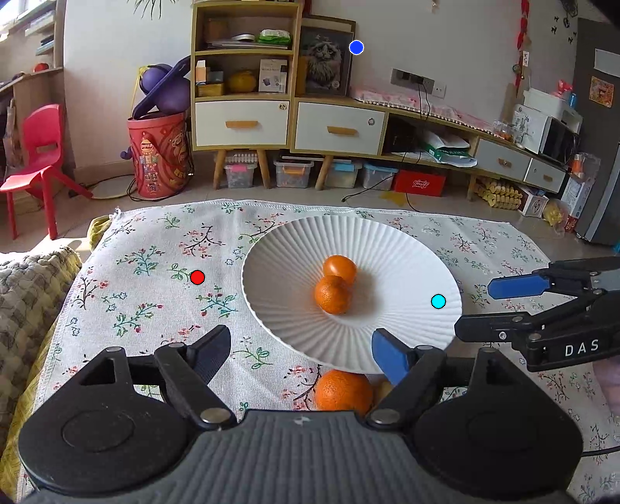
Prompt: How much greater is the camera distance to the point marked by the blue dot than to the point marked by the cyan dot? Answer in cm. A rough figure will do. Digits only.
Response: 78

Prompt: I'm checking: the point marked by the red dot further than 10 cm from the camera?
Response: Yes

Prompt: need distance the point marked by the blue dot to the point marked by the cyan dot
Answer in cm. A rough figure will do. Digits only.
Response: 131

